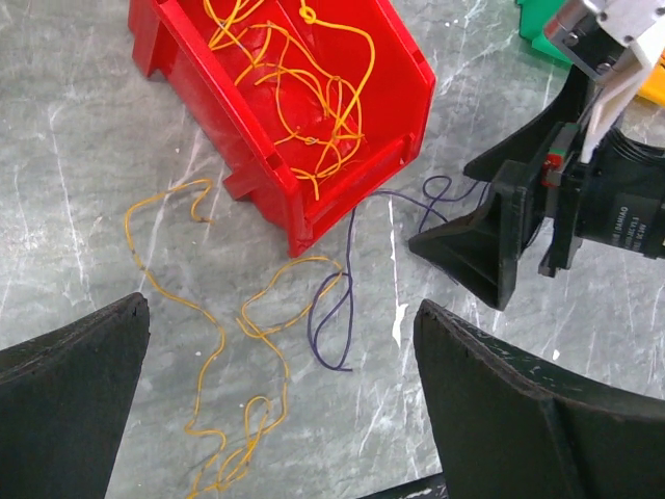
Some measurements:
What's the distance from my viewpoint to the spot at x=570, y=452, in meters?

Roughly 0.065 meters.

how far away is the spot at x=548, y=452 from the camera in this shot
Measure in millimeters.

The camera is 71 millimeters from the spot at x=548, y=452.

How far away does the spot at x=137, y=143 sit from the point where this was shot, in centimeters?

That's 26.0 centimeters.

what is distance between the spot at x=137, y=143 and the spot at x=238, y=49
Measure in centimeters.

I'd say 9.2 centimeters.

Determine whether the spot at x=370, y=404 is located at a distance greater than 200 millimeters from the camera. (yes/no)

Yes

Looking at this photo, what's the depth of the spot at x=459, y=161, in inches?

The camera is 14.9 inches from the spot at x=459, y=161.

